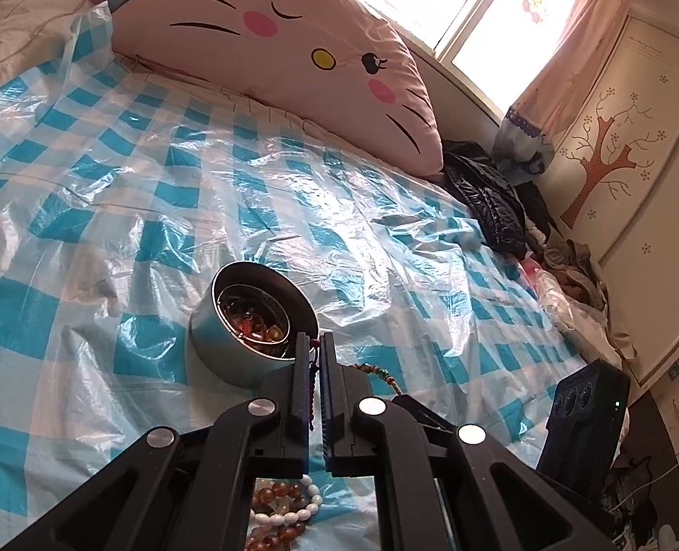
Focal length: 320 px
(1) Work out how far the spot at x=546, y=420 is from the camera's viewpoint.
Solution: 403 mm
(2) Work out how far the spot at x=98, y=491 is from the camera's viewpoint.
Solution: 42 mm
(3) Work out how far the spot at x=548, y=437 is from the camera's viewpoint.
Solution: 186 mm
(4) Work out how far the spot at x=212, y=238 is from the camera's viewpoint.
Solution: 323 mm
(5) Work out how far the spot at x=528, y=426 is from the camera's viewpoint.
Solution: 373 mm
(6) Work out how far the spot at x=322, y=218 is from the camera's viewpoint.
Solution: 513 mm
